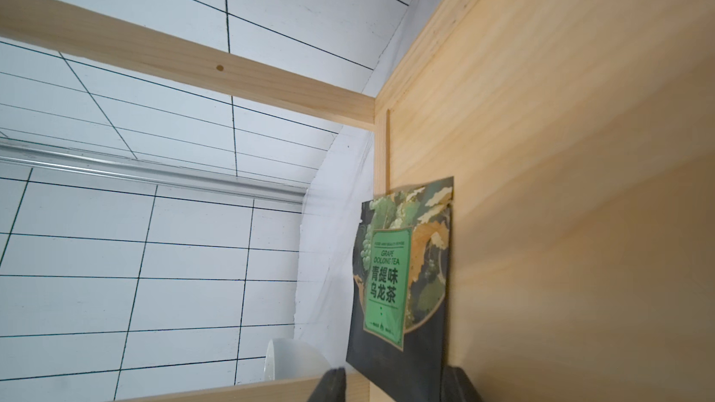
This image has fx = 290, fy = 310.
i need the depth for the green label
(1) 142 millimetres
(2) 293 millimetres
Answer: 1
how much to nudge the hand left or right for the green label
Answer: Left by 5 millimetres
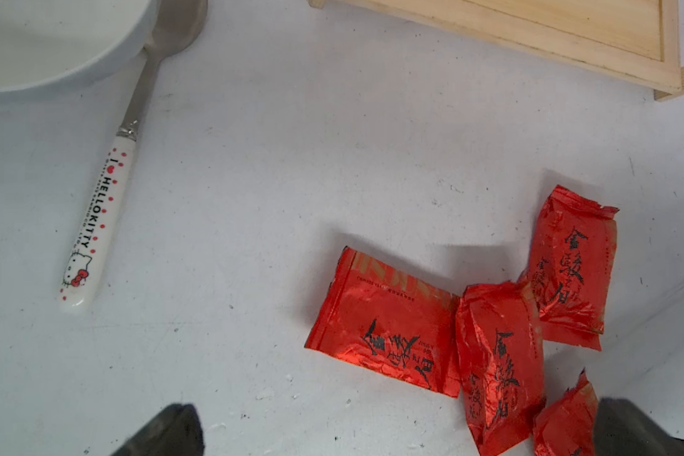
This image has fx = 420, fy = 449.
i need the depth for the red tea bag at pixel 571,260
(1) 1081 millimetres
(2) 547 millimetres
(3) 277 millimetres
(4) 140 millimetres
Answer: 3
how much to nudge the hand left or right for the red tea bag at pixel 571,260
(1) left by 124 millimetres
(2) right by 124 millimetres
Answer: 2
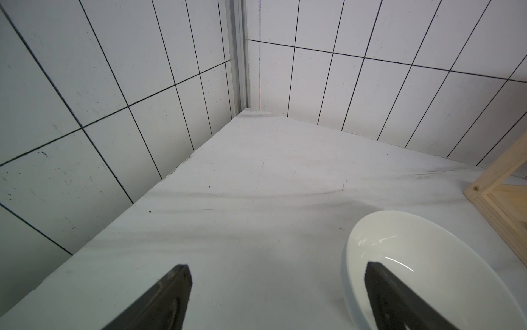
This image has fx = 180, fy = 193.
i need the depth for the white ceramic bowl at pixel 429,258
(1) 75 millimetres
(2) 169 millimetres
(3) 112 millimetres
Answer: 2
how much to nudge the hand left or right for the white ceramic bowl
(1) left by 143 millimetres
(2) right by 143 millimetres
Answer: 2
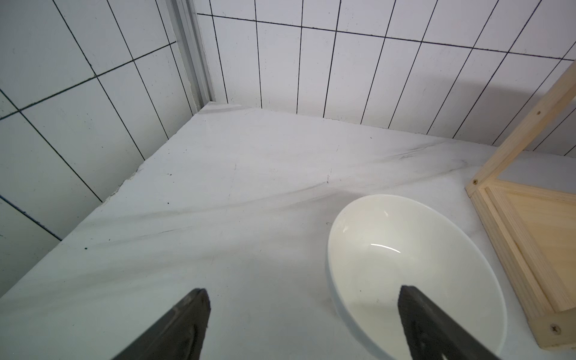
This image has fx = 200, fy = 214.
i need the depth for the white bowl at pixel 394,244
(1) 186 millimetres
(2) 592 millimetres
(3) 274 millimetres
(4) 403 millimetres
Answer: 1
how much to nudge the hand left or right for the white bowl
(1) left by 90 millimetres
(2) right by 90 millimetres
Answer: 2
